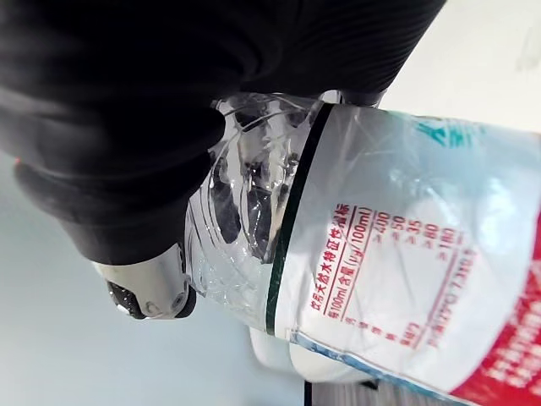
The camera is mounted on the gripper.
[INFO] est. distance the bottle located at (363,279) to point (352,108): 5.0cm
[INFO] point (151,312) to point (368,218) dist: 7.4cm
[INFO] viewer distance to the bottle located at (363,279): 6.9cm
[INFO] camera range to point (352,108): 7.7cm
